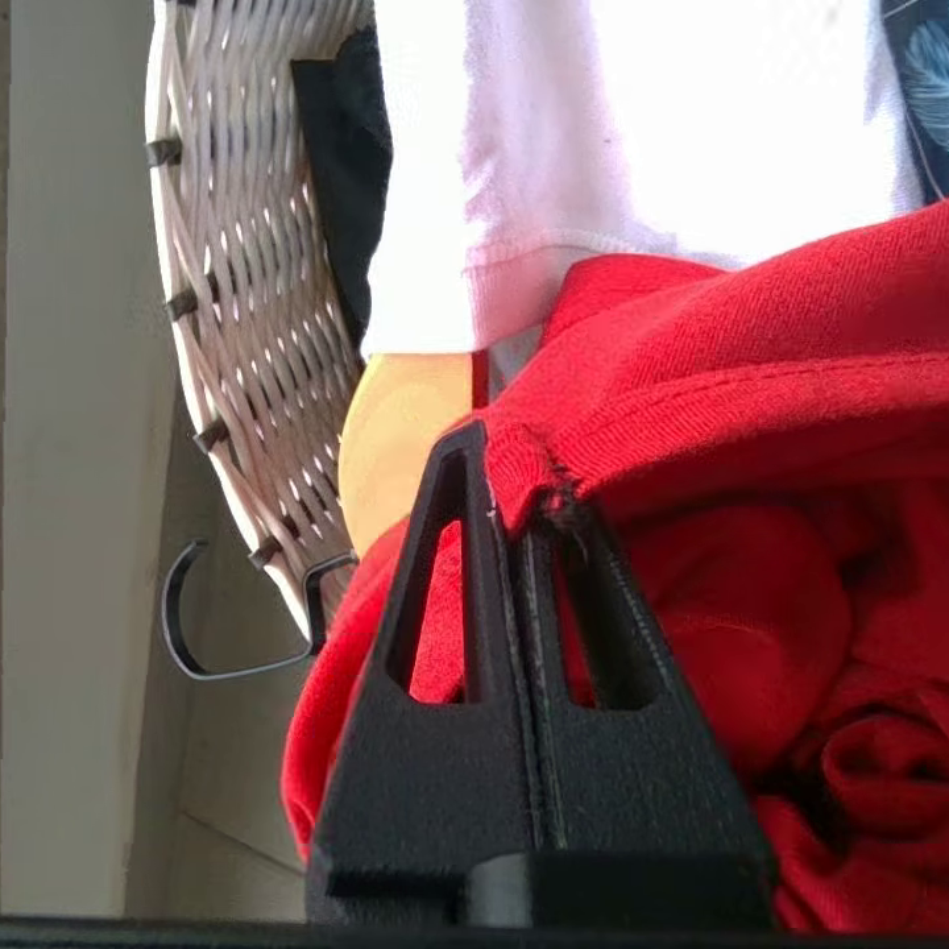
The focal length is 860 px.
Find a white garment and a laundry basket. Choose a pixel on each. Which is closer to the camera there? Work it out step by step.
White garment: pixel (646, 127), depth ≈ 20.0 cm
Laundry basket: pixel (270, 367), depth ≈ 26.7 cm
Compare the depths: 20.0 < 26.7
Closer to the camera: white garment
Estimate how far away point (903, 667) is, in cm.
14.4
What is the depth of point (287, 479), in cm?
27.1
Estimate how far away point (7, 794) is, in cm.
52.9
